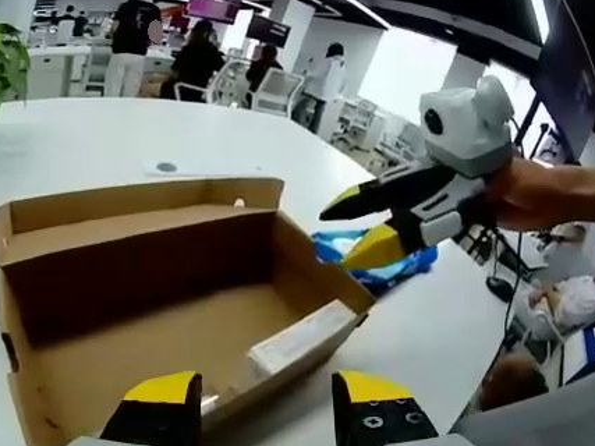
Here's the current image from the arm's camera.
**Is the white paper strip @ x=296, y=340 more remote from the camera than the blue soft packet @ x=410, y=266? Reply YES or NO.**
NO

**Is the point at x=43, y=82 more remote from the camera than the brown cardboard shoe box @ x=160, y=297? Reply YES or NO.**
YES

**Is the point at x=375, y=99 more remote from the camera than the point at x=335, y=317? Reply YES or NO.**
YES

**Is the point at x=251, y=149 more remote from the camera than the point at x=457, y=127? Reply YES or NO.**
YES

**Is the point at x=358, y=27 more remote from the camera than the point at x=236, y=88? Reply YES or NO.**
YES

**In three-dimensional space, how far apart are the point at x=236, y=88 and the white paper strip @ x=296, y=340?**
339.1 cm

**How far would I have to move to get from the blue soft packet @ x=410, y=266 to the brown cardboard shoe box @ x=160, y=297 in a straight line?**
38.6 cm

